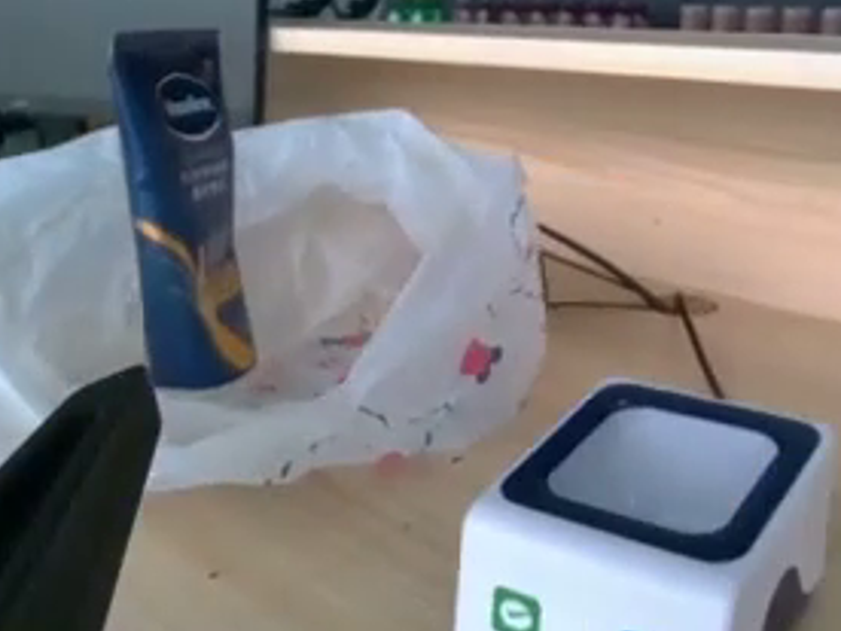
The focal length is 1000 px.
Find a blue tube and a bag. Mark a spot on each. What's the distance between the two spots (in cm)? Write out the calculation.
Blue tube: at (175, 135), depth ~ 46.8 cm
Bag: at (385, 248), depth ~ 65.9 cm
Gap across the image ~ 8.3 cm
Depth gap = 65.9 - 46.8 = 19.1 cm
Straight-line distance = sqrt(gap across the image**2 + depth gap**2) = sqrt(8.3**2 + 19.1**2) = 20.8 cm
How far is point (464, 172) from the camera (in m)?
0.567
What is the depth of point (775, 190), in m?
0.661
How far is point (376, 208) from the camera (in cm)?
62.8
